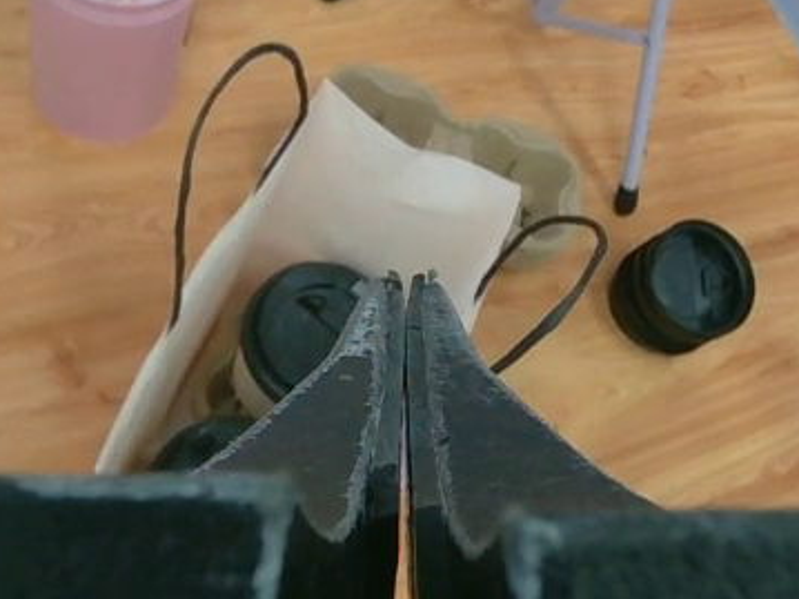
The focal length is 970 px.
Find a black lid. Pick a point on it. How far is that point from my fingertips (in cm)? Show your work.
Where the fingertips would meet: pixel (406, 293), depth ~ 14.9 cm
Black lid: pixel (303, 303), depth ~ 54.1 cm
Ahead = object depth - fingertip depth = 54.1 - 14.9 = 39.2 cm
Right of the fingertips ~ -6.2 cm
Down from the fingertips ~ 5.2 cm
Distance = sqrt(ahead**2 + right**2 + down**2) = sqrt(39.2**2 + (-6.2)**2 + 5.2**2) = 40.0 cm
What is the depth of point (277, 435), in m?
0.09
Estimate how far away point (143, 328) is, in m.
0.65
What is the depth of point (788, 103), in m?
0.98
